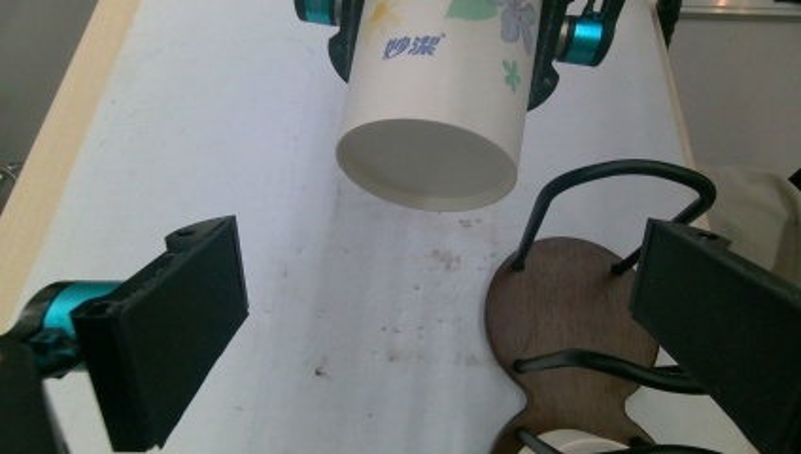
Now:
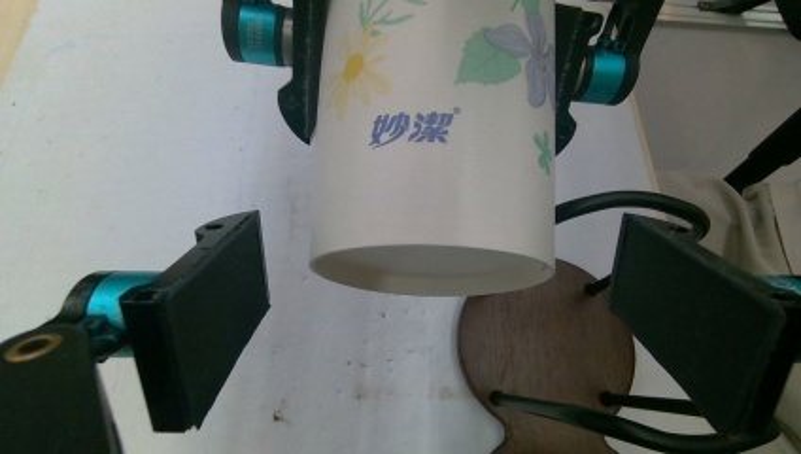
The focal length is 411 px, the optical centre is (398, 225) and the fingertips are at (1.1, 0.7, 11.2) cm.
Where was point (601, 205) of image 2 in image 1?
[609, 171]
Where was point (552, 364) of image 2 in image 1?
[575, 338]
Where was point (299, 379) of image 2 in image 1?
[339, 340]
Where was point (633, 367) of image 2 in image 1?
[657, 352]
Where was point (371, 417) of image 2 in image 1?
[402, 377]
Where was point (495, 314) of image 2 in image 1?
[522, 290]
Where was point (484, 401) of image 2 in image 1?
[508, 369]
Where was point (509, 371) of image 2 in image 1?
[532, 342]
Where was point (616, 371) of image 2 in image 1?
[640, 349]
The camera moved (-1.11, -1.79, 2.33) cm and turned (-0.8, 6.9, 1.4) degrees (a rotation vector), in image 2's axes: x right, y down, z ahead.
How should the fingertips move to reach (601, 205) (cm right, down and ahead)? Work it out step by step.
Same point in image 1: (609, 171)
Lens distortion: small
Corrected for the turn = (609, 171) rotated by (0.8, -6.9, -1.4) degrees = (549, 164)
Parallax in x = 549 − 601 = -52 px
Pixels from centre = 549 − 398 = 151 px
Depth = (focal length × move right − pixels from centre × move ahead) ÷ parallax = (411 × (-1.11) − 151 × 2.33) ÷ (-52) = (-456.21 − 351.83) ÷ (-52) = -808.04 ÷ (-52) = 15.5 cm
Right of the camera = (x − centre x) × depth ÷ focal length = (601 − 398) × 15.5 ÷ 411 = 7.7 cm
Down from the camera = (y − centre y) × depth ÷ focal length = (205 − 225) × 15.5 ÷ 411 = -0.8 cm
Offset = (right, down, depth) − fingertips = (7.7, -0.8, 15.5) − (1.1, 0.7, 11.2) = (6.6, -1.5, 4.3) cm
Between the fingers? no
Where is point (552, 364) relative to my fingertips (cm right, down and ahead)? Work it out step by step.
Same point in image 1: (575, 338)
Lens distortion: small
Corrected for the turn = (575, 338) rotated by (0.8, -6.9, -1.4) degrees = (521, 324)
Parallax in y = 324 − 364 = -40 px
Pixels from centre = 324 − 225 = 99 px
Depth = (focal length × move down − pixels from centre × move ahead) ÷ parallax = (411 × (-1.79) − 99 × 2.33) ÷ (-40) = (-735.69 − 230.67) ÷ (-40) = -966.36 ÷ (-40) = 24.2 cm
Right of the camera = (x − centre x) × depth ÷ focal length = (552 − 398) × 24.2 ÷ 411 = 9.1 cm
Down from the camera = (y − centre y) × depth ÷ focal length = (364 − 225) × 24.2 ÷ 411 = 8.2 cm
Offset = (right, down, depth) − fingertips = (9.1, 8.2, 24.2) − (1.1, 0.7, 11.2) = (8.0, 7.5, 13.0) cm
Between the fingers? no
